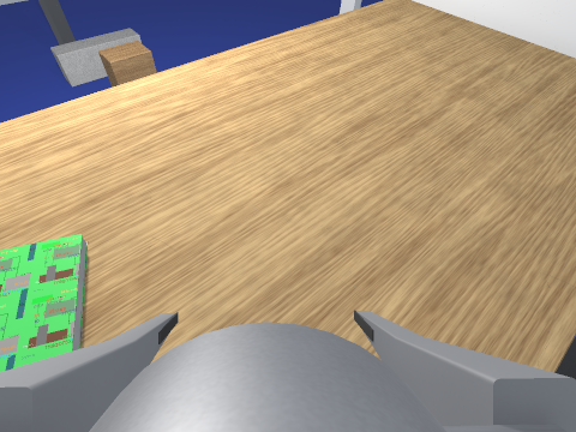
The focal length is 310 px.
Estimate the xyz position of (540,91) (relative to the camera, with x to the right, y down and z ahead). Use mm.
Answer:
(567, -281, 738)

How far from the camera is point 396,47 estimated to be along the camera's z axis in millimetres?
842

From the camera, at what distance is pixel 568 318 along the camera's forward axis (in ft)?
1.290

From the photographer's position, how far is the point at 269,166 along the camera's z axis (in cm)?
52.4

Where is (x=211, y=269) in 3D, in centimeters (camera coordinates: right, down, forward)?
(-9.9, 6.8, 39.7)

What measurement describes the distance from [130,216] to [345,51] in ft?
2.209

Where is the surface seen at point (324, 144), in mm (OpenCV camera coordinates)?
(63, -129, 569)

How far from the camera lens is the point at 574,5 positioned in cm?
81.6

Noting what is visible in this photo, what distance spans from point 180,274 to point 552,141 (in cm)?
71.0

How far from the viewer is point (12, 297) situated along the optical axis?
1.105ft

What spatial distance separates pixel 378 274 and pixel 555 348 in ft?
0.667

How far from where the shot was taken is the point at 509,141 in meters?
0.612

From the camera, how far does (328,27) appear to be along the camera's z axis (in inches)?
35.47

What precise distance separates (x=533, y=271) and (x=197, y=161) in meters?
0.512

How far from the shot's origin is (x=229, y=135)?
56.9 centimetres

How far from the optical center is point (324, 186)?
19.81 inches
